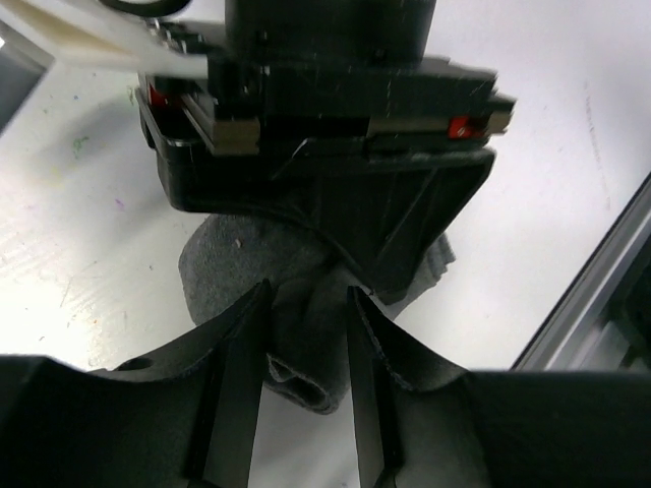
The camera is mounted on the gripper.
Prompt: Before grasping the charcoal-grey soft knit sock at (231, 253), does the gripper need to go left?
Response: Yes.

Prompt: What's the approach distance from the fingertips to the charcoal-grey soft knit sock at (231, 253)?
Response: I'd say 1.2 cm.

